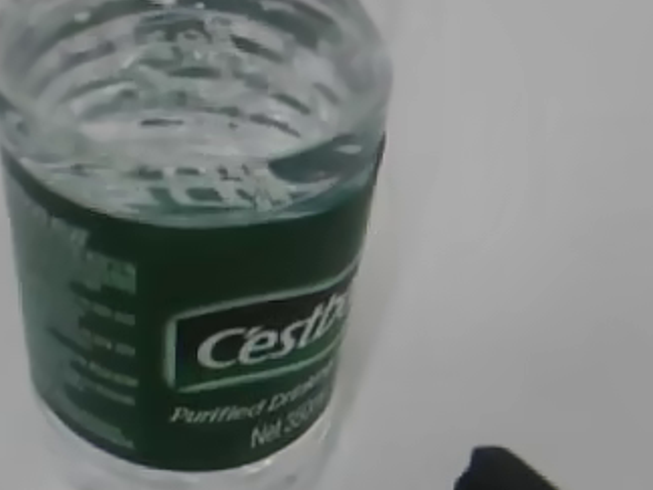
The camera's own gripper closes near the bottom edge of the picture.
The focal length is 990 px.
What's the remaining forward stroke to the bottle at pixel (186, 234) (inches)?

Around 0.9 in.

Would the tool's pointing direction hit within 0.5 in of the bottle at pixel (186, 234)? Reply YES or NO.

NO.

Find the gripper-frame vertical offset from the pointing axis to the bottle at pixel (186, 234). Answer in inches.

0.9 in up.

